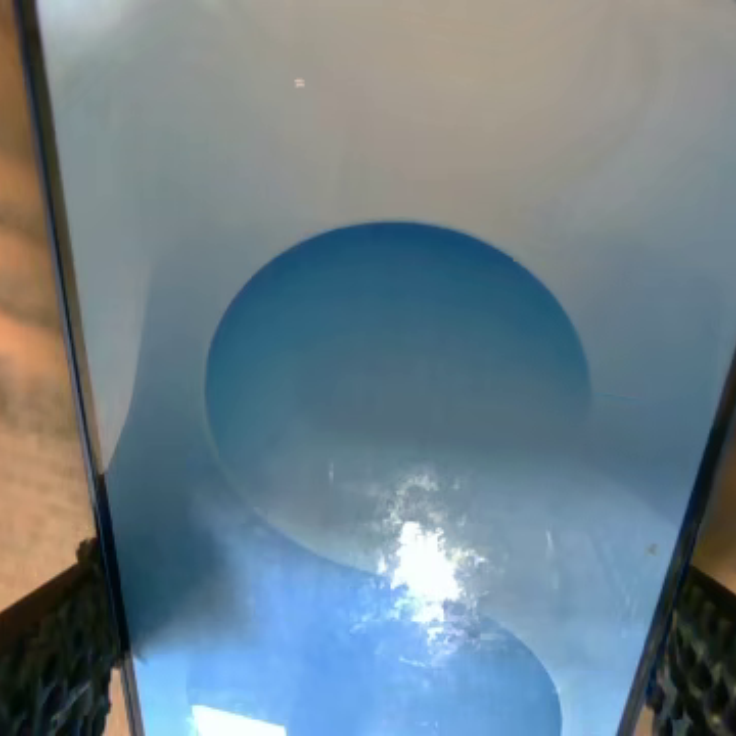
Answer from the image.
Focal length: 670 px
estimated depth of the phone at (426,211): 6.6cm
side offset the phone at (426,211): 0.5cm right
gripper-frame up/down to the phone at (426,211): 5.7cm up
